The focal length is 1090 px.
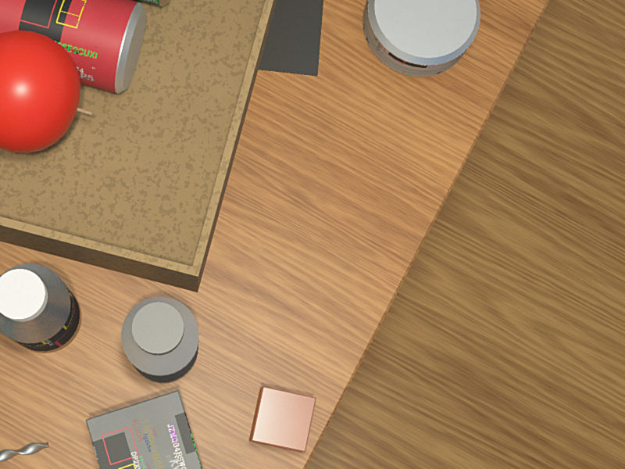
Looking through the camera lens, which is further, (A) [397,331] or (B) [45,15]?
(A) [397,331]

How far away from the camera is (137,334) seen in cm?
63.4

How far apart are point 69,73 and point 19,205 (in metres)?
0.12

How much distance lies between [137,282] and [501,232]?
1000 millimetres

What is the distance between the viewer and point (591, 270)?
1692 millimetres

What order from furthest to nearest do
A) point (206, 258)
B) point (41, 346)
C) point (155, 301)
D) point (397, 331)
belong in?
point (397, 331), point (206, 258), point (41, 346), point (155, 301)

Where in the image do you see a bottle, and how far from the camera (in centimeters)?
(37,309), 64.8 centimeters

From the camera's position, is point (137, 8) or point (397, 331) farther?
point (397, 331)

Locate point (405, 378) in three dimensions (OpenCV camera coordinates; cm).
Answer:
(13.8, 21.5, 162.9)

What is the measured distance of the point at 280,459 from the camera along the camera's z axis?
768 mm

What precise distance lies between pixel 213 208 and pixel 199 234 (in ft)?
0.24

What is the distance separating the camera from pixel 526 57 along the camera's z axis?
1749mm

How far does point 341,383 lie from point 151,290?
0.15 meters

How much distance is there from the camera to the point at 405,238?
0.81 metres

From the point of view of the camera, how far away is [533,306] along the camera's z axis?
1.67 metres

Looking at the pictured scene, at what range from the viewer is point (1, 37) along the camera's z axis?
2.289 ft

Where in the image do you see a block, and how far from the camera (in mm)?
(282,419), 736 mm

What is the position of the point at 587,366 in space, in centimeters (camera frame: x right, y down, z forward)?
(41.8, 20.2, 166.2)

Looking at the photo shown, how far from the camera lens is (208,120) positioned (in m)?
0.81
